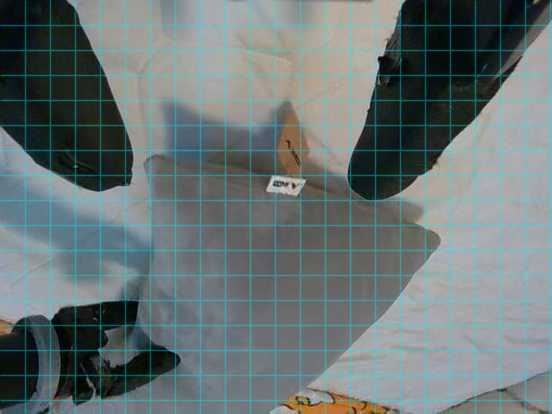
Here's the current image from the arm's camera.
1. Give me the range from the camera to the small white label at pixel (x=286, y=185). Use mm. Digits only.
254
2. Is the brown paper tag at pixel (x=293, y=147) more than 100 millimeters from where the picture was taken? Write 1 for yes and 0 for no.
1
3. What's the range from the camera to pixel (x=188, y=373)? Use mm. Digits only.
294
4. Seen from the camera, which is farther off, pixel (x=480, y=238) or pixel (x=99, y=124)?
pixel (x=480, y=238)
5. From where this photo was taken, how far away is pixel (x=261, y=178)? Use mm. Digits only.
250
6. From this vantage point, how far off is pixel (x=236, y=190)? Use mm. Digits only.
234
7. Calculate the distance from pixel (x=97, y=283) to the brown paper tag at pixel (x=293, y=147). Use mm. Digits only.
291
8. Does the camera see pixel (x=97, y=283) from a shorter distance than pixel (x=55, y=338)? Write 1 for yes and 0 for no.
0
